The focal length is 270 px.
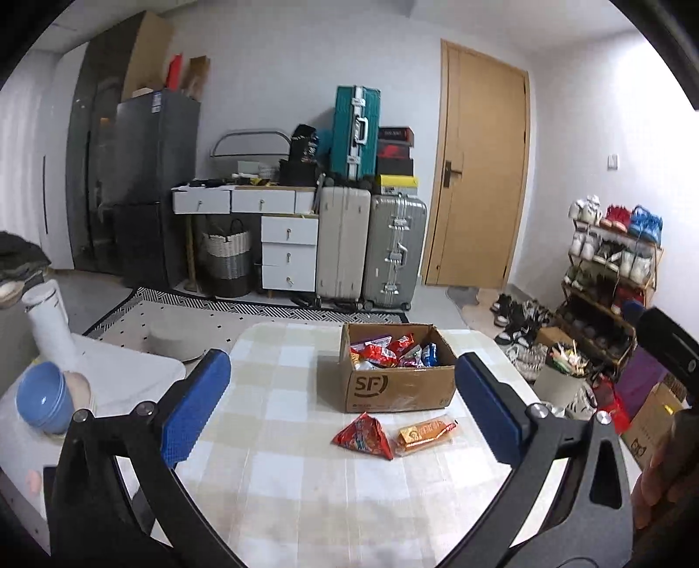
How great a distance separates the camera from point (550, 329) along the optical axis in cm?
136.9

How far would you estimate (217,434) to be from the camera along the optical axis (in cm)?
37.6

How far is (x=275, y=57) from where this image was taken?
62.81 inches

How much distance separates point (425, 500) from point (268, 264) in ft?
5.310

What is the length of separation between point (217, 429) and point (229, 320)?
123.9 cm

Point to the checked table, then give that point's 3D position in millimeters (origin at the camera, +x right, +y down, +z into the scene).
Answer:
[279,437], at (-111, 281, 399)

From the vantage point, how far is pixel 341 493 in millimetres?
305

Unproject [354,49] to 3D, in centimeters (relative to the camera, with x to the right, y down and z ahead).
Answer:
(9.0, -184.7, 161.8)

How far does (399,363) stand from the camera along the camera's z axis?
0.490 metres

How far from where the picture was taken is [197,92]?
157.2cm

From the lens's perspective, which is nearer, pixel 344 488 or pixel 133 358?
pixel 344 488

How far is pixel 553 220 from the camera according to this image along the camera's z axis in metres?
1.814

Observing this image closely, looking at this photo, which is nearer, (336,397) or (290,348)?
(336,397)

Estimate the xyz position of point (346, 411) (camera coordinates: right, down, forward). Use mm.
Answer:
(6, 255, 461)

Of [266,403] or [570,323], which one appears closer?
[266,403]

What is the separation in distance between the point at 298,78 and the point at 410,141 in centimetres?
102.9

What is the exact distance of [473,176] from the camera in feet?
6.793

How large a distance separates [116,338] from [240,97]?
195.7 cm
